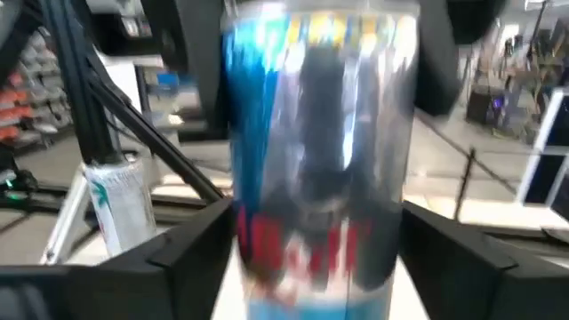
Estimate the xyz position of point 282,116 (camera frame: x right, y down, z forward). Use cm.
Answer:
(-0.2, -1.1, 7.3)

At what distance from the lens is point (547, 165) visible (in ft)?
5.188

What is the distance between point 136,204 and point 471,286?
0.326m

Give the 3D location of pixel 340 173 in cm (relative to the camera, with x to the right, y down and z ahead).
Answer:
(1.3, 0.3, 7.4)

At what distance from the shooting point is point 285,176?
76 millimetres

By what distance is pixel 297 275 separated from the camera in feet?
0.266

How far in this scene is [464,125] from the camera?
3904 mm

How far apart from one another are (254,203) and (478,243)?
5.8cm

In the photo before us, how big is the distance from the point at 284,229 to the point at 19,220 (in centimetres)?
59.0

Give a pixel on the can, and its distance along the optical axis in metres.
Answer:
[316,160], 0.074 metres

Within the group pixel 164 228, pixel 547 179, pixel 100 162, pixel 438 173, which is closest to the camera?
pixel 100 162

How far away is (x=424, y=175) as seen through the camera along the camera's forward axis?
103.49 inches

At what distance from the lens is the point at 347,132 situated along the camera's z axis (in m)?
0.073

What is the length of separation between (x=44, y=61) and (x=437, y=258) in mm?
4034

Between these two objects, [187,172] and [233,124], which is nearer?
[233,124]

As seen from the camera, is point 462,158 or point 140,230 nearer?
point 140,230

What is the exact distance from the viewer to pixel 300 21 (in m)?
0.068

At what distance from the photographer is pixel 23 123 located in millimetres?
2757
